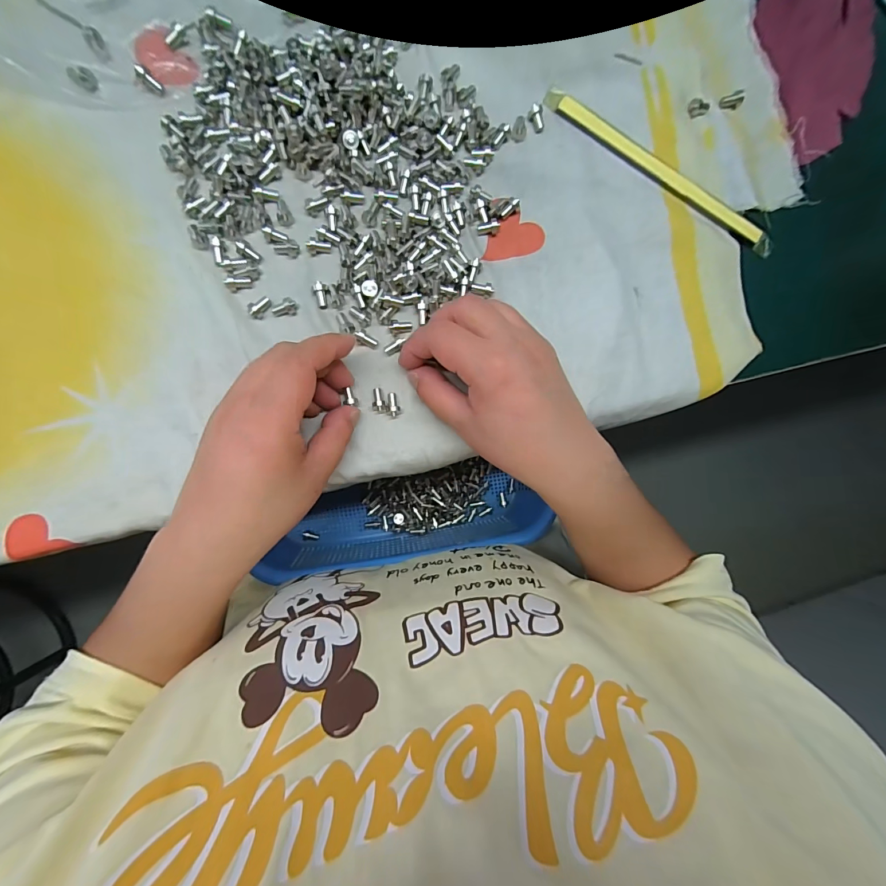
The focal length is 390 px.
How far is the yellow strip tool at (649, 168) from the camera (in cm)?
28.2
